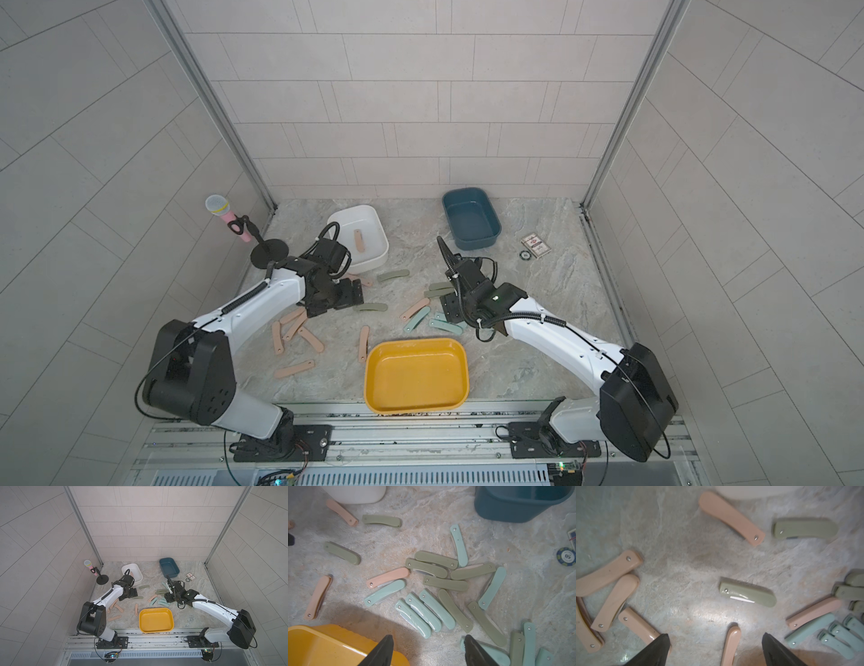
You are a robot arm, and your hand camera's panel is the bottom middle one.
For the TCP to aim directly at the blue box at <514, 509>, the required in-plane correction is 7 inches right and 5 inches up.
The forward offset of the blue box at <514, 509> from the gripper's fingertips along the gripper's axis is 7 inches.
